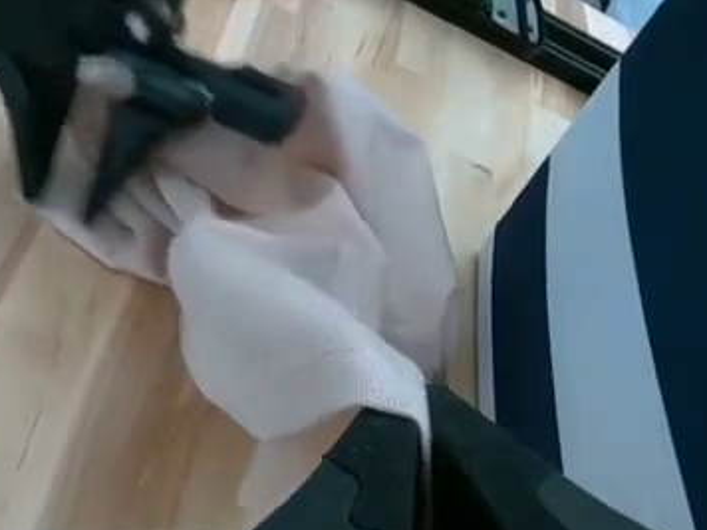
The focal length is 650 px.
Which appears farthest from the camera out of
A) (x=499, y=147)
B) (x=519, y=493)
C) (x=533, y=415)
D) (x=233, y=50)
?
(x=499, y=147)

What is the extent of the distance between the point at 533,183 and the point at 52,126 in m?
0.256

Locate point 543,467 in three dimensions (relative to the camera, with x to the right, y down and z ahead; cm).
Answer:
(2.2, 2.3, 7.3)

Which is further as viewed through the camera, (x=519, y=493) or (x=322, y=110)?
(x=322, y=110)

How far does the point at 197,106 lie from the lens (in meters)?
0.256

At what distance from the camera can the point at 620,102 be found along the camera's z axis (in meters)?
0.295

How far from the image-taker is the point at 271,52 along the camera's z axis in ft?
1.519

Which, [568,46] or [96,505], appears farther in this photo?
[568,46]

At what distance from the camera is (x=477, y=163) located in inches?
19.61

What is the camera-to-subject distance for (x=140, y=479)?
0.273m

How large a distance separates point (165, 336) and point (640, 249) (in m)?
0.216

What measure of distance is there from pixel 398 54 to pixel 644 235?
0.337m

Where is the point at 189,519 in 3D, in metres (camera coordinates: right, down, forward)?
(-0.071, 0.110, 0.273)

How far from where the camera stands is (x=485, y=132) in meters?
0.525

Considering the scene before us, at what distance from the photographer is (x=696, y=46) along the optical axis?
24.5 centimetres

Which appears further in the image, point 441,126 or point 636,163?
point 441,126

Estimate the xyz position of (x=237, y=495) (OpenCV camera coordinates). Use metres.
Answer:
(-0.053, 0.105, 0.287)

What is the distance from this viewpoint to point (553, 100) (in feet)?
1.966

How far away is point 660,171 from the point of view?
0.803 feet

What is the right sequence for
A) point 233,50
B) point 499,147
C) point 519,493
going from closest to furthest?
point 519,493 → point 233,50 → point 499,147

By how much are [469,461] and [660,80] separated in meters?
0.241

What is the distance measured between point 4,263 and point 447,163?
30.6 centimetres

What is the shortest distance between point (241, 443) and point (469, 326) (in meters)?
0.169
